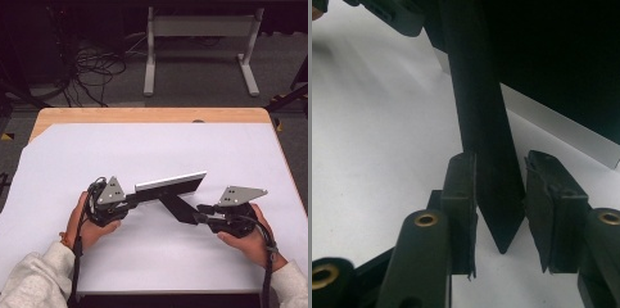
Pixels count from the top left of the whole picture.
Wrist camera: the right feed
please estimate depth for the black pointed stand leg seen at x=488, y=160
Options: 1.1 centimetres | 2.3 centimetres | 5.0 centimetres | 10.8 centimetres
10.8 centimetres
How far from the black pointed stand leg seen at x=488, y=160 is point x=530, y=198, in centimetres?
2.4 centimetres
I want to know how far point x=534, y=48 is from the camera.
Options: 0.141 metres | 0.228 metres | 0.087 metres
0.141 metres
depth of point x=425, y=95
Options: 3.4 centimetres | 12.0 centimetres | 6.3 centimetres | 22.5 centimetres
22.5 centimetres
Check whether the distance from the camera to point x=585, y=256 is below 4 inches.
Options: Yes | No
Yes
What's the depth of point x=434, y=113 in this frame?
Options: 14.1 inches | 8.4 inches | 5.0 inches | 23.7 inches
8.4 inches
